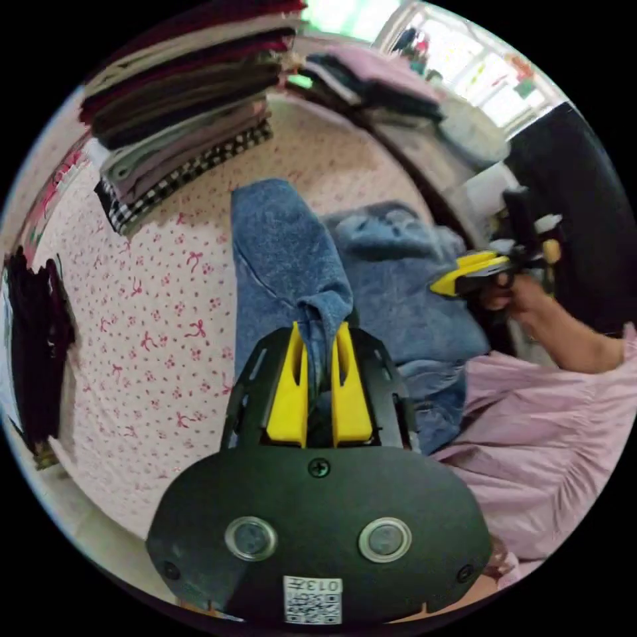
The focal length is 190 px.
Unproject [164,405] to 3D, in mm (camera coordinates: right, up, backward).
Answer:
(-234, -122, -204)

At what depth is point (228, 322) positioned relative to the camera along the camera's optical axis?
0.245 metres

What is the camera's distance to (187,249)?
23.8 cm

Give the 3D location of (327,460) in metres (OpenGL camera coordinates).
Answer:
(0.002, -0.041, -0.047)

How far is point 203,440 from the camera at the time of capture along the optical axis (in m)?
0.214

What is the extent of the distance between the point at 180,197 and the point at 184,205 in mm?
26

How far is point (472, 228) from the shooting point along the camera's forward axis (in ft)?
1.174

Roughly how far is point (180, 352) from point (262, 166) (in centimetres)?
36.0

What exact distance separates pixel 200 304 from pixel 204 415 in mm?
162

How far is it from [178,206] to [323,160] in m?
0.303

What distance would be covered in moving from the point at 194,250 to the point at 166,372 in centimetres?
19.0

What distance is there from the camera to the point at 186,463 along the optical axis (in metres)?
0.200

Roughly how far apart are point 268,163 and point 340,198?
0.531ft

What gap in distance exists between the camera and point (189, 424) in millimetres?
211

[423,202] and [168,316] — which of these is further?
[423,202]

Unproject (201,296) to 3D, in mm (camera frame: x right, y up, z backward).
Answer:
(-174, 40, -239)

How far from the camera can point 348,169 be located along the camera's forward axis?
319 millimetres

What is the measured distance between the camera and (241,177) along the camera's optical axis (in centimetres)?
26.6

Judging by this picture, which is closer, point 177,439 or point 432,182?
point 177,439

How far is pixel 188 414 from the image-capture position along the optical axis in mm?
213

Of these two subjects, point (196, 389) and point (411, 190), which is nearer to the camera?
point (196, 389)
